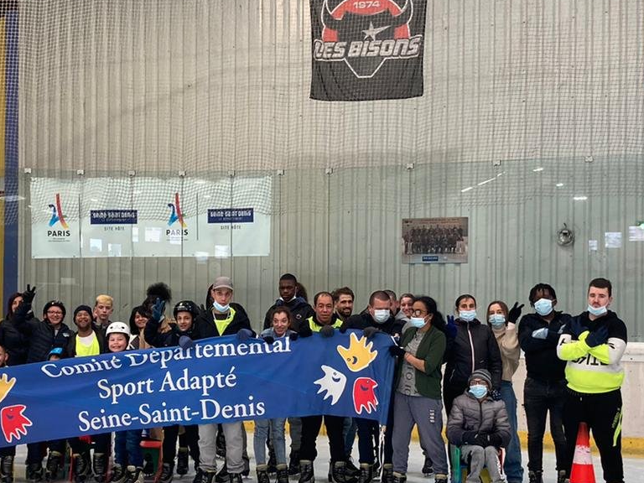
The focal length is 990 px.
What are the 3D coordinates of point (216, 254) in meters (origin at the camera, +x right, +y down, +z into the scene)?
(-1.26, 0.16, 11.79)

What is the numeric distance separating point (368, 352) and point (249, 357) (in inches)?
34.0

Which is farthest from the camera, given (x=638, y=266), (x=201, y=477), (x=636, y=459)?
(x=638, y=266)

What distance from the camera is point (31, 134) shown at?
1308 centimetres

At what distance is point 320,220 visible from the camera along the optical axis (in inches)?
455

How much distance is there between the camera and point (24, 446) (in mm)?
8760

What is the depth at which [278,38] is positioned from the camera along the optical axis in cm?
1244

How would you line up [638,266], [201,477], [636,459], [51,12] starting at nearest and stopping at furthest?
[201,477] → [636,459] → [638,266] → [51,12]

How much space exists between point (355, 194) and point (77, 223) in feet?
11.5

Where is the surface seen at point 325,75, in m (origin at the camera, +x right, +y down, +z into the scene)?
(0.04, -1.94, 11.80)

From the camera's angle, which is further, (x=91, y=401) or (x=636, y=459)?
(x=636, y=459)

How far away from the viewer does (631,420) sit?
30.7ft

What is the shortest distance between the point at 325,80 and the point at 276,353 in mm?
5446

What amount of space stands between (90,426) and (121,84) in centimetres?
669

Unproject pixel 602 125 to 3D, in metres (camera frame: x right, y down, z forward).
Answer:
(3.08, -1.26, 11.00)

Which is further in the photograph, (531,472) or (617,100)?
(617,100)

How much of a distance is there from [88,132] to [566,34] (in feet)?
19.8

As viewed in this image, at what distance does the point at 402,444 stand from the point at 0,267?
724 cm

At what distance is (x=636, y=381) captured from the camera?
9365 mm

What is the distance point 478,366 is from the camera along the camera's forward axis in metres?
6.64

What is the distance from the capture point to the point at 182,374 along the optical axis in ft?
23.1

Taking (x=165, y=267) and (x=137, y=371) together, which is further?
(x=165, y=267)

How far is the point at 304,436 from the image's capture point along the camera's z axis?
7303 millimetres
